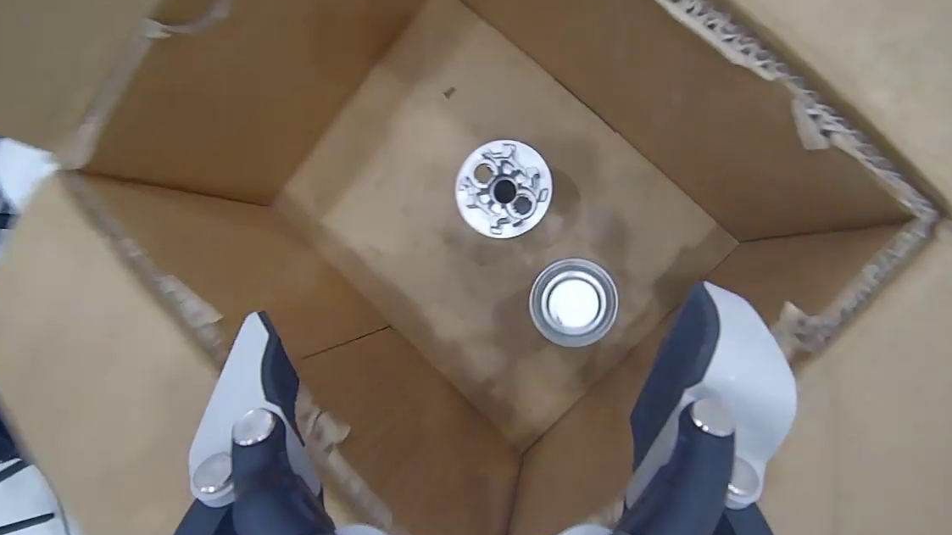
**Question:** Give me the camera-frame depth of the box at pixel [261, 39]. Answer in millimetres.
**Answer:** Its depth is about 233 mm.

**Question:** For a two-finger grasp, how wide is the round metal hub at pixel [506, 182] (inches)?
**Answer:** 2.3 in wide.

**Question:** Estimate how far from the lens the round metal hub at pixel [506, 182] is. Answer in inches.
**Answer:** Approximately 9.8 in.

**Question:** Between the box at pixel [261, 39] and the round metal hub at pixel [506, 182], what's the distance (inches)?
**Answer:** Straight line: 6.5 in.

